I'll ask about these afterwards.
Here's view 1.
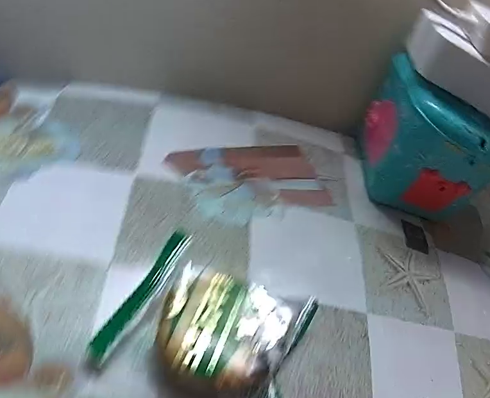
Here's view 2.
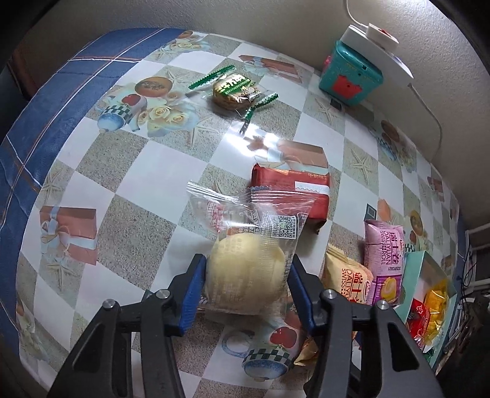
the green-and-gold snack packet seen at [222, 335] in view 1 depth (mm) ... 143
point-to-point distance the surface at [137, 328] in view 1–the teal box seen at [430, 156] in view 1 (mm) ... 186
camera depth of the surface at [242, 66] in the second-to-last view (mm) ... 262
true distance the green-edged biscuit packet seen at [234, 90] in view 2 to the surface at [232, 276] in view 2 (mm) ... 177
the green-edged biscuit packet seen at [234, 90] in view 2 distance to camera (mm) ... 169
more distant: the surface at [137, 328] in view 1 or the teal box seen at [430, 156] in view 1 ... teal box seen at [430, 156] in view 1
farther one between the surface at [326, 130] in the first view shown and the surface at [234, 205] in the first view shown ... surface at [326, 130] in the first view shown
